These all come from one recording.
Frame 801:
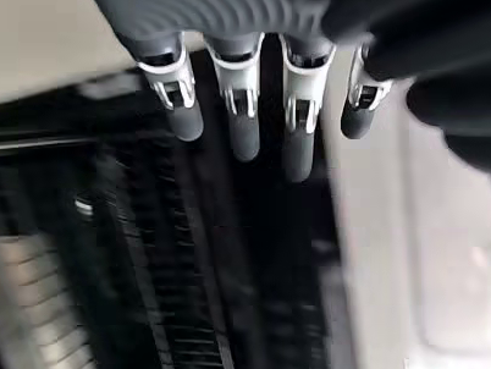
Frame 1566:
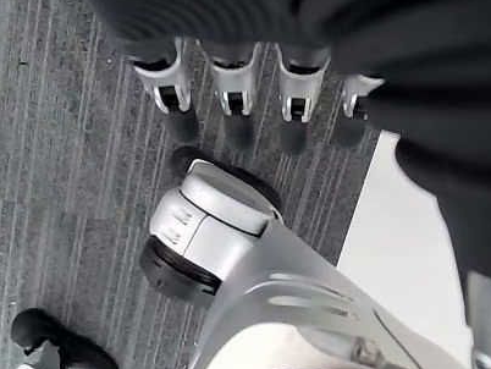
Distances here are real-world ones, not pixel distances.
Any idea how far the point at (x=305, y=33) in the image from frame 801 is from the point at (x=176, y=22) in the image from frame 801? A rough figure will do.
0.03 m

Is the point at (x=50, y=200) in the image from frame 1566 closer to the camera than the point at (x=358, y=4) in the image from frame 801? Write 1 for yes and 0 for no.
0

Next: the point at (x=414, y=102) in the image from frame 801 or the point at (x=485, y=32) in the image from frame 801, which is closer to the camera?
the point at (x=485, y=32) in the image from frame 801

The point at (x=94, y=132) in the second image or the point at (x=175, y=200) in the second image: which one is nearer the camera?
the point at (x=175, y=200) in the second image

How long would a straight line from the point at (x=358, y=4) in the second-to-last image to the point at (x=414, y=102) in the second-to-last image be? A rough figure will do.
0.06 m

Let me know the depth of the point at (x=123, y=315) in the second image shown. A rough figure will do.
0.68 m

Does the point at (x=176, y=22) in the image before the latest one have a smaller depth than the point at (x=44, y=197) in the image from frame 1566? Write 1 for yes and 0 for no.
1

